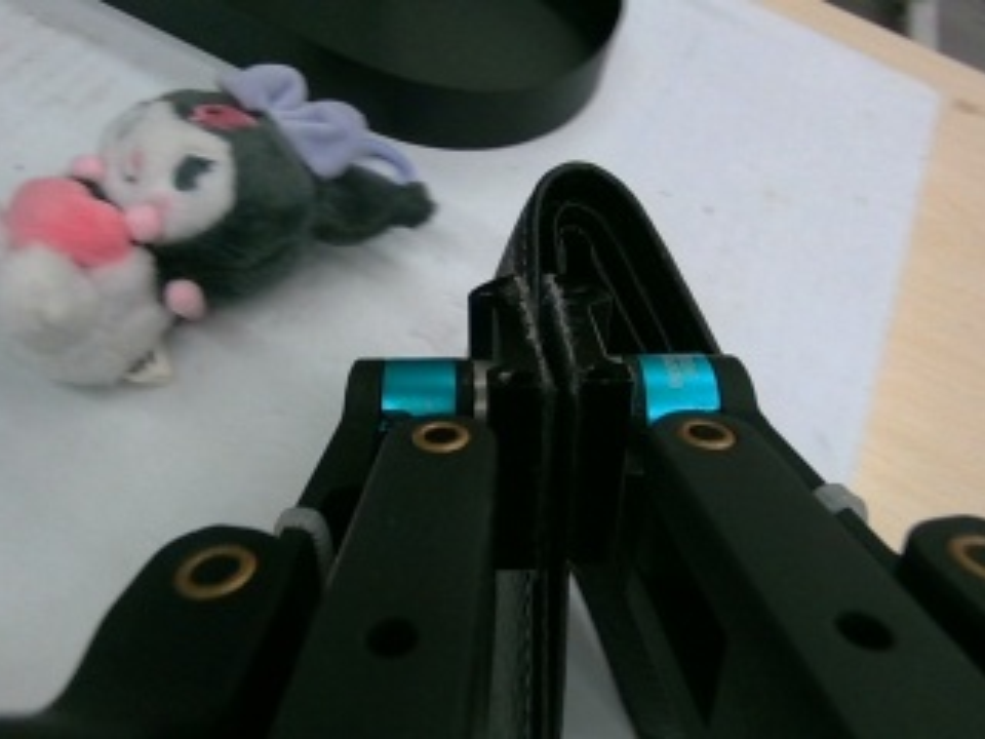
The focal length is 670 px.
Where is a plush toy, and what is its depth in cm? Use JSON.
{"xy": [238, 177], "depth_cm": 18.4}
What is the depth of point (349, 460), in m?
0.09
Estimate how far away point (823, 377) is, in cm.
24.6
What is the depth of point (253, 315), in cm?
22.1
